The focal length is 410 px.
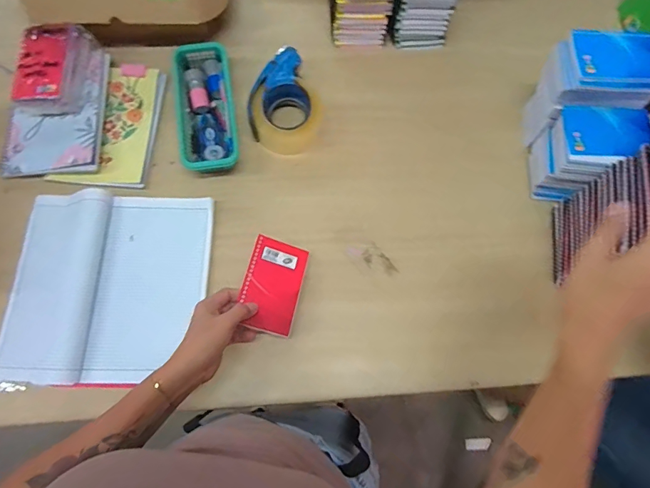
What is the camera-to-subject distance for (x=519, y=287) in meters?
0.610

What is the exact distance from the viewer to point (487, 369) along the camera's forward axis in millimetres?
591

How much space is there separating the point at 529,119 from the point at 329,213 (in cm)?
38.2

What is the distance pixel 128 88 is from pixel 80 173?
175 mm

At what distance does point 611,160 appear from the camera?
55.9cm

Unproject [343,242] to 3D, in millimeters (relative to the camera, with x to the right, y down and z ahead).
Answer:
(29, -3, 655)

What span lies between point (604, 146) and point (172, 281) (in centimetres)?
66.2

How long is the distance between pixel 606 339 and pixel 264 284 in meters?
0.399

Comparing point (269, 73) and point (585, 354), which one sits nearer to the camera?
point (585, 354)

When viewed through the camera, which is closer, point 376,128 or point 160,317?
point 160,317

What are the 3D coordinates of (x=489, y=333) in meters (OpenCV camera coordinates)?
(0.237, 0.129, 0.598)

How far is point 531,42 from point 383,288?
0.610 m

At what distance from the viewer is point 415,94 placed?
2.543 feet

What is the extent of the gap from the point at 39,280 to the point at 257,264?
322mm

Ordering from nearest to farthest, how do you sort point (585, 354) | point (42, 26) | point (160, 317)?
point (585, 354)
point (160, 317)
point (42, 26)

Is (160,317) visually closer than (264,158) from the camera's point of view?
Yes

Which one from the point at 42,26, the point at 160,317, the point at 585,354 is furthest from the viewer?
the point at 42,26

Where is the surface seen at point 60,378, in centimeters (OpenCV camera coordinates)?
(-36.3, 18.5, 56.7)

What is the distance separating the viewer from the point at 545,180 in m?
0.651

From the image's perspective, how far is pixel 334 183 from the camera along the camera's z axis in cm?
68.1

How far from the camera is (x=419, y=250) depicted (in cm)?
64.5

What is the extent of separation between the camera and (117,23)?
672 mm

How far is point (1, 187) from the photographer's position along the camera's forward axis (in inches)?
26.20
